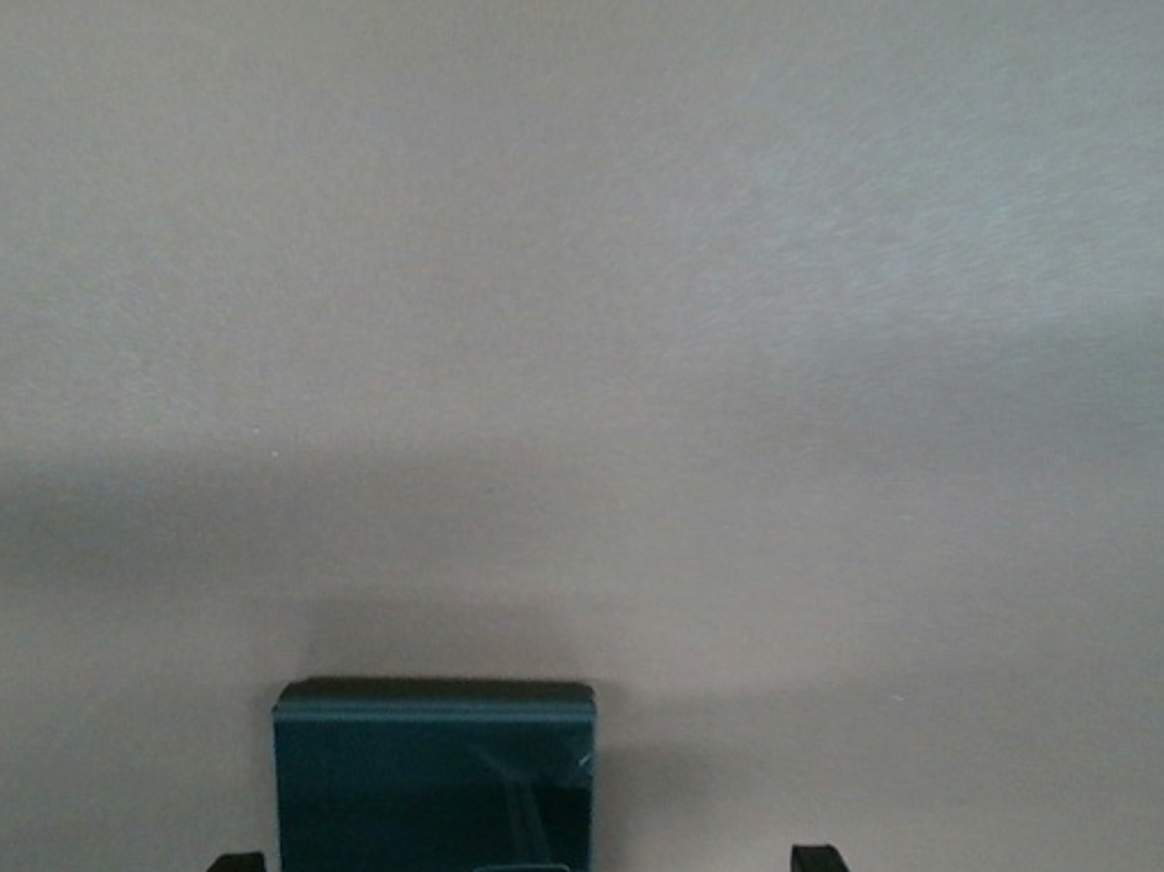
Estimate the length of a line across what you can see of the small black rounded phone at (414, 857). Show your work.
Real span: about 6.8 cm
Opposite edges: (281, 857), (591, 857)
Apparent span = 591 - 281 = 310 px
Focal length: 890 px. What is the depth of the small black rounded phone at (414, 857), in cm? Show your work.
Depth = focal length * real span / apparent span = 890 * 6.8 / 310 = 19.5 cm
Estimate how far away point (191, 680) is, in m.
0.20
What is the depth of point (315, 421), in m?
0.19
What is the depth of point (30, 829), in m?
0.21
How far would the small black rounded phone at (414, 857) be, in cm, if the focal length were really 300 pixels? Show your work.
Depth = focal length * real span / apparent span = 300 * 6.8 / 310 = 6.6 cm
